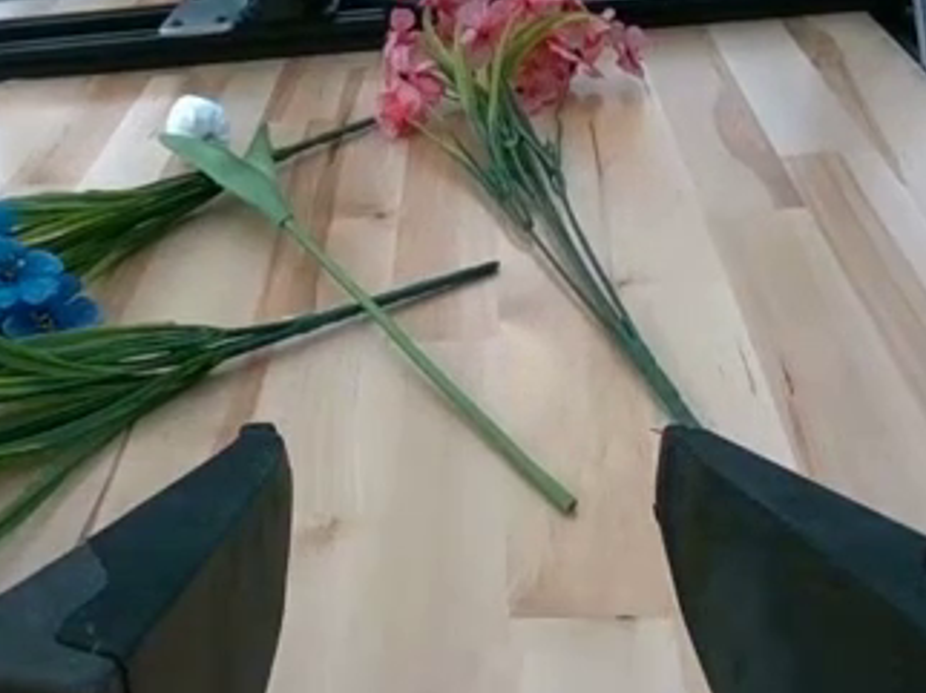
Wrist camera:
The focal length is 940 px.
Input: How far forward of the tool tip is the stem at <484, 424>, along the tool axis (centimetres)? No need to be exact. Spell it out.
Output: eighteen centimetres
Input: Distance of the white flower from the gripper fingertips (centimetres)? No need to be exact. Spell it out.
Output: forty centimetres
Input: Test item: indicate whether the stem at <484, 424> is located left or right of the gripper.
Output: right
